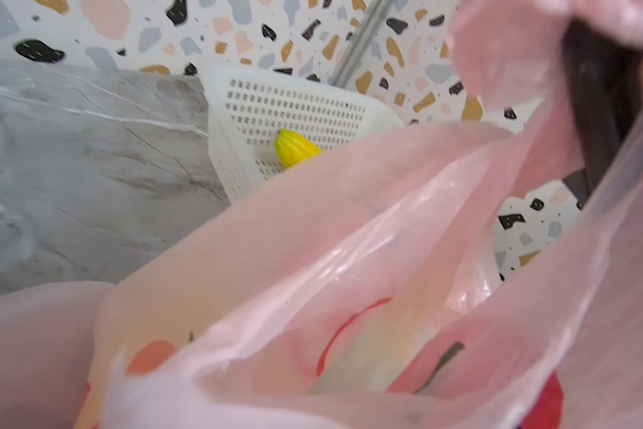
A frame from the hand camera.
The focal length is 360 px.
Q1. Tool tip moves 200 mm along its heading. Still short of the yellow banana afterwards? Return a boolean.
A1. true

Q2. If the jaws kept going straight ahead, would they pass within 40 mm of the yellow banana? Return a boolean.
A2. false

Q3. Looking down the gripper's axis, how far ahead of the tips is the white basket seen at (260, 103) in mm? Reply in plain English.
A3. Projected onto the approach axis, the distance from the fingertips to the white basket comes to 423 mm.

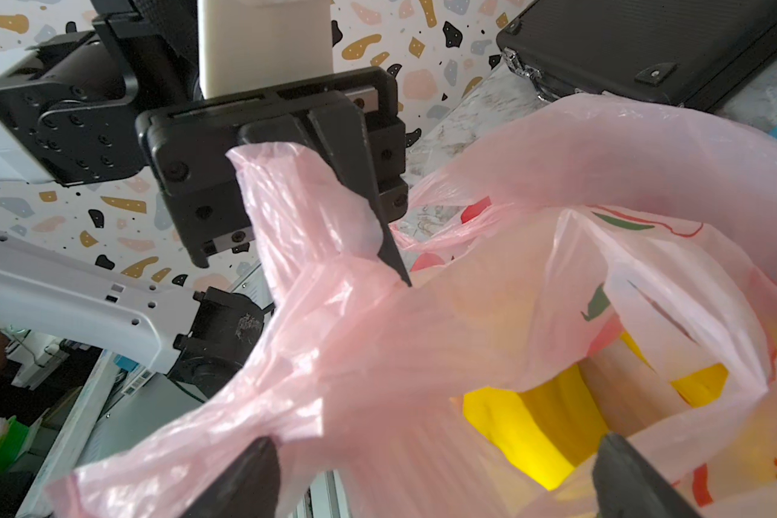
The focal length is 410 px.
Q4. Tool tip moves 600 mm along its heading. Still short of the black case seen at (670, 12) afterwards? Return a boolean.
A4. false

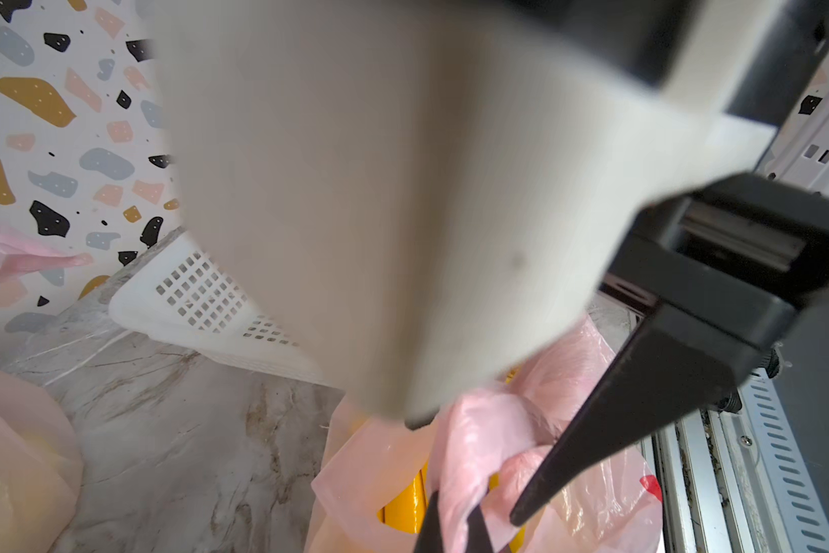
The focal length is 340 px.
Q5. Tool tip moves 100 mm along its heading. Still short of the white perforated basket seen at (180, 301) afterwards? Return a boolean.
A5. true

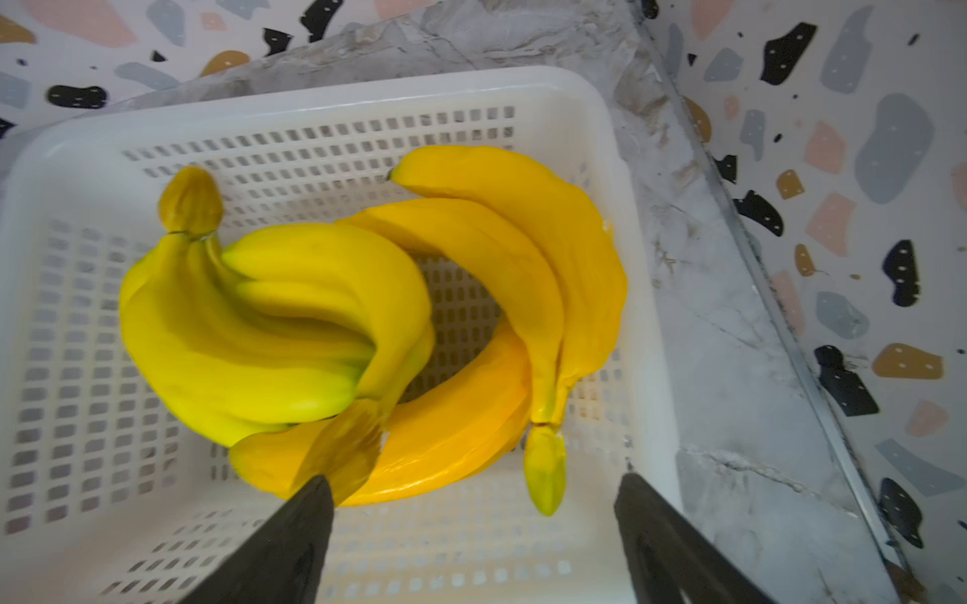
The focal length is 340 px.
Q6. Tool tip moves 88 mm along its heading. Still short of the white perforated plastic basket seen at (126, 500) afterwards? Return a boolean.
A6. false

